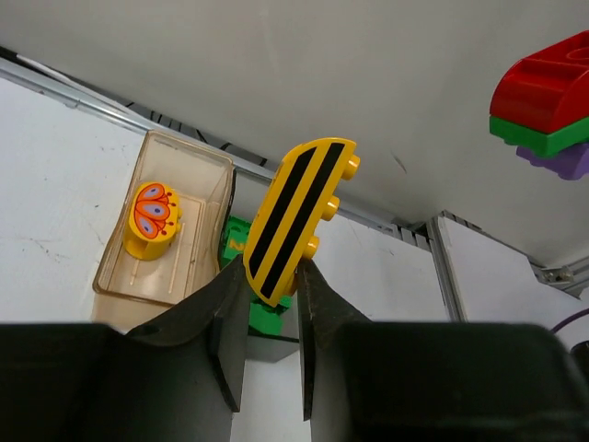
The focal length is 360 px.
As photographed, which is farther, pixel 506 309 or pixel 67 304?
pixel 506 309

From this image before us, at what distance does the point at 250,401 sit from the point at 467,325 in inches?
11.64

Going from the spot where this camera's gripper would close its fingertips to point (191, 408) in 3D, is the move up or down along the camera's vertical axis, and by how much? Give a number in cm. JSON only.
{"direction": "down", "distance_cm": 1.7}

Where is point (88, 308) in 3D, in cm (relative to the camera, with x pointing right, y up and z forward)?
(-15.2, -6.4, 27.4)

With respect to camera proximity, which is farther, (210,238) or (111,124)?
(111,124)

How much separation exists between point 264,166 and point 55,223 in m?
0.309

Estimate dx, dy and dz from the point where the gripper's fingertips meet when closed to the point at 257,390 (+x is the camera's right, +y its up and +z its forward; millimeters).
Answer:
(-20, -122, 151)

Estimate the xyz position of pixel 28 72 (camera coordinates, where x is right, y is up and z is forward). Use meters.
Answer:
(-0.299, 0.176, 0.413)

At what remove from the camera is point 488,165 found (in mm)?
523

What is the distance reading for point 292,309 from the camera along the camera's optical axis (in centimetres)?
32.9

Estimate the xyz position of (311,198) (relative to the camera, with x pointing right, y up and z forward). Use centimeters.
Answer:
(0.8, 0.9, 12.2)

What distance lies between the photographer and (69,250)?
0.291 m

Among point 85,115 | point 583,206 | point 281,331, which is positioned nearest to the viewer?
point 281,331

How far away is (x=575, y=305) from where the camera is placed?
0.666m

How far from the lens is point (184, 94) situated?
1.535ft

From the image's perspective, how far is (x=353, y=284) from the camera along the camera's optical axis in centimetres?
42.4

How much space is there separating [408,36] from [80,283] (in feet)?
1.328

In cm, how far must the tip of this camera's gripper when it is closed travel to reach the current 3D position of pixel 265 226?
2.6

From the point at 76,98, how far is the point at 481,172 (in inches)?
21.58

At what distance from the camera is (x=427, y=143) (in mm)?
501

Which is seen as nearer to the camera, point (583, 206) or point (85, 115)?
point (85, 115)

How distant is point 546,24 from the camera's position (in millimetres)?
375

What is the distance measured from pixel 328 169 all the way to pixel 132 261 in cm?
24.5

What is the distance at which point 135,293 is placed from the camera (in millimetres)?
296

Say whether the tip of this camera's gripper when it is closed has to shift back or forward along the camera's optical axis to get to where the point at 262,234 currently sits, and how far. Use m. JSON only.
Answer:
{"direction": "back", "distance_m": 0.020}

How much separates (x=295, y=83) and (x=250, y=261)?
36.8 centimetres

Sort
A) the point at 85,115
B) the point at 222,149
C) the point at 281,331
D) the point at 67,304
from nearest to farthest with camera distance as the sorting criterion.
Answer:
the point at 67,304 < the point at 281,331 < the point at 85,115 < the point at 222,149
